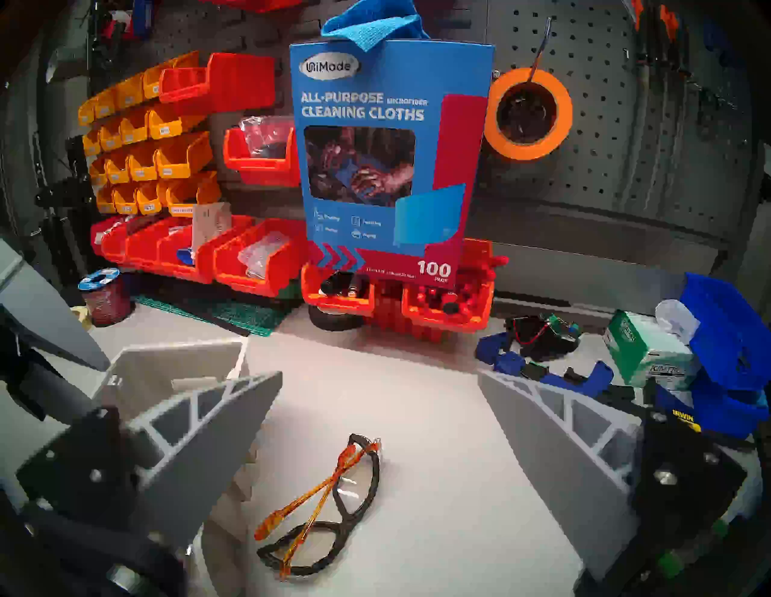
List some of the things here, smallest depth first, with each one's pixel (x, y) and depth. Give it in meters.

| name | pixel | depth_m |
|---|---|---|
| blue cloth | [362, 17] | 0.237 |
| eyeglasses | [353, 484] | 0.287 |
| red plastic bin | [229, 82] | 0.343 |
| red plastic bin | [285, 172] | 0.345 |
| wire spool | [525, 120] | 0.348 |
| green white tissue box | [640, 350] | 0.368 |
| yellow plastic bin | [129, 92] | 0.436 |
| red plastic bin | [285, 265] | 0.444 |
| yellow plastic bin | [163, 122] | 0.468 |
| red plastic bin | [168, 264] | 0.472 |
| yellow plastic bin | [110, 135] | 0.512 |
| yellow plastic bin | [201, 188] | 0.513 |
| yellow plastic bin | [183, 156] | 0.520 |
| yellow plastic bin | [141, 167] | 0.536 |
| yellow plastic bin | [117, 171] | 0.546 |
| yellow plastic bin | [124, 201] | 0.590 |
| yellow plastic bin | [105, 204] | 0.603 |

